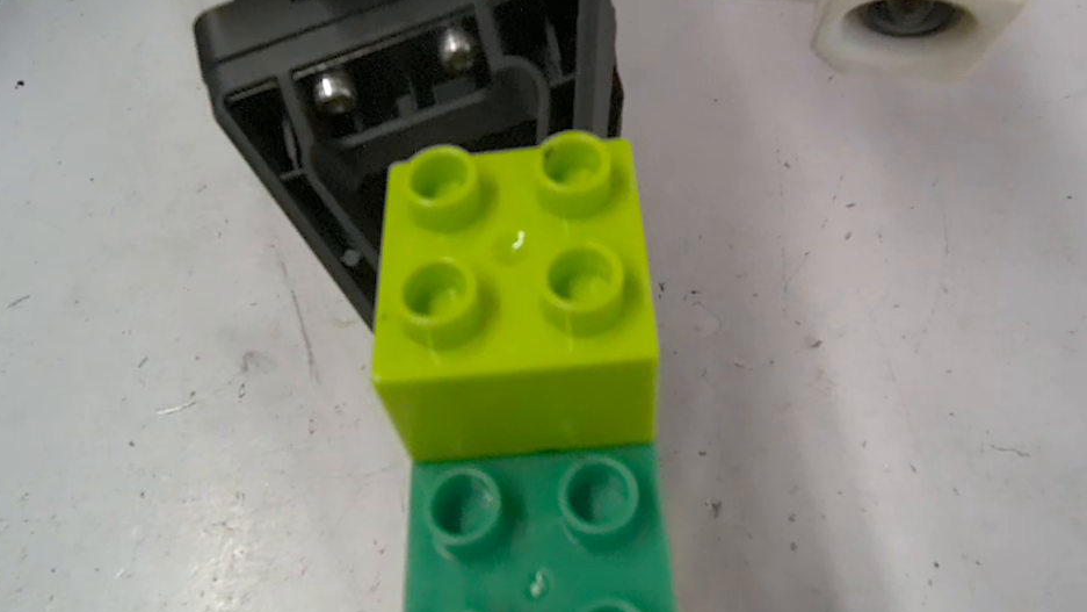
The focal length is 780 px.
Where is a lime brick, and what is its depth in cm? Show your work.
Pixel: (512, 365)
Edge pixels: (495, 152), (523, 452)
Size in the image = √((523 − 495)² + (452 − 152)²) = 301 px
Physical size ≈ 3.4 cm
Distance from the camera = focal length × physical size ÷ size in the image = 780 × 3.4 ÷ 301 = 8.8 cm
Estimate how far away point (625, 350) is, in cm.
8.2
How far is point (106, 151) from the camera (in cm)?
23.7
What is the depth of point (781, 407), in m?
0.192
